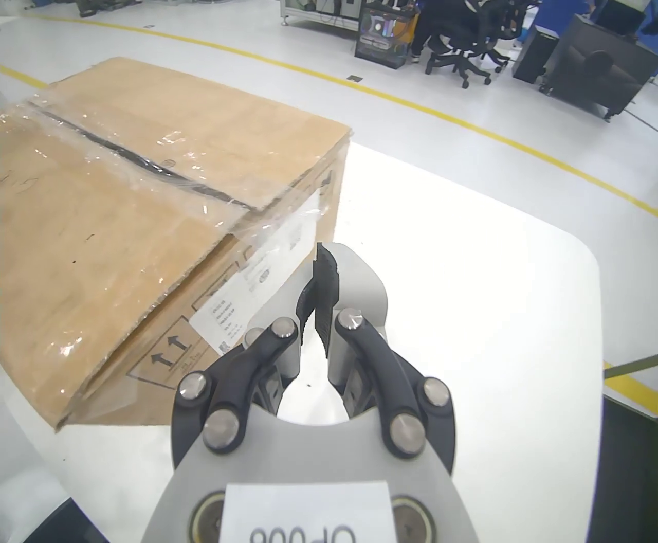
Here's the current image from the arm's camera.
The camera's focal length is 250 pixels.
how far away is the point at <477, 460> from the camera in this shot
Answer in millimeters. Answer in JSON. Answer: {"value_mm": 214}
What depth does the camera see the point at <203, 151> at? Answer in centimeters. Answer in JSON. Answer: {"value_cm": 16.6}
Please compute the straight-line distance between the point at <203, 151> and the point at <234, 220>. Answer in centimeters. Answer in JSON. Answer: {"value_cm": 6.9}
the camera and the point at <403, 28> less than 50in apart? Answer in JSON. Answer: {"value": false}
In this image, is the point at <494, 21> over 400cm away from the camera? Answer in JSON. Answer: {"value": false}
